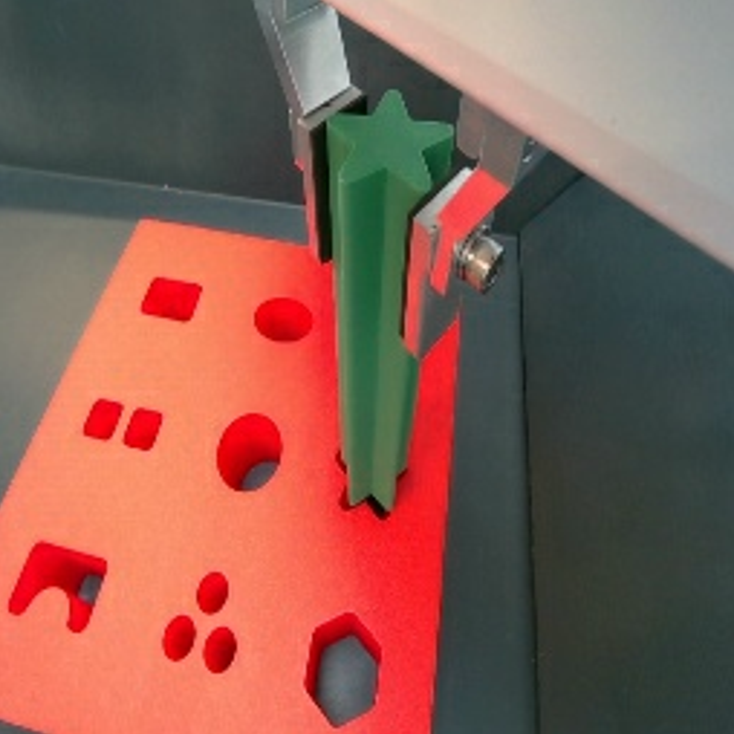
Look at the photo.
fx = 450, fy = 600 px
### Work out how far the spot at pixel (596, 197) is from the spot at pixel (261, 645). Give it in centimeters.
About 31.1 cm

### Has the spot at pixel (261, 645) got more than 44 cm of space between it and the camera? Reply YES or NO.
NO

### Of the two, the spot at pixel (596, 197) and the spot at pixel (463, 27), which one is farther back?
The spot at pixel (596, 197)

